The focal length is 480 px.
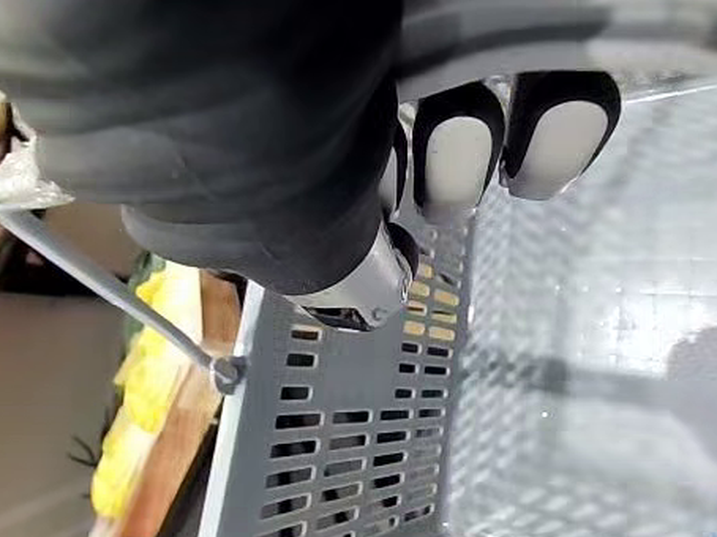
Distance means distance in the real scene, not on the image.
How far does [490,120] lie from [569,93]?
0.015 metres

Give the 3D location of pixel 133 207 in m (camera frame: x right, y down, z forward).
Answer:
(-0.033, -0.009, 0.071)

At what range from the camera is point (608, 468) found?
0.280 m

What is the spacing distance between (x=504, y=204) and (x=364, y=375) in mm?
175

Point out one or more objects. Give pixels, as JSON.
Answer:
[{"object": "cabbages", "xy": [146, 387]}]

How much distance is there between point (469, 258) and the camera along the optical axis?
1.159ft

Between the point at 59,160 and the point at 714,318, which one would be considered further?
the point at 714,318

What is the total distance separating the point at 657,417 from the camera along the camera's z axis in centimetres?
27.0

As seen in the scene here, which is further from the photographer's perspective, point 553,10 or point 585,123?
point 585,123

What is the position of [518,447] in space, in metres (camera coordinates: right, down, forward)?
(0.106, 0.118, 0.314)

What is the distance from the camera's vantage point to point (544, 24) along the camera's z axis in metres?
0.066

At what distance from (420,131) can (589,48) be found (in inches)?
1.36

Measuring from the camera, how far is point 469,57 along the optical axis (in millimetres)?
72

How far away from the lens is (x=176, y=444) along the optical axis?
67.6 centimetres

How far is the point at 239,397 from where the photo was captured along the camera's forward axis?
0.713 feet

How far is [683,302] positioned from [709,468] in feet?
0.293

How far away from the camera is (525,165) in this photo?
0.104 meters

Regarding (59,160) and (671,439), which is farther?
(671,439)
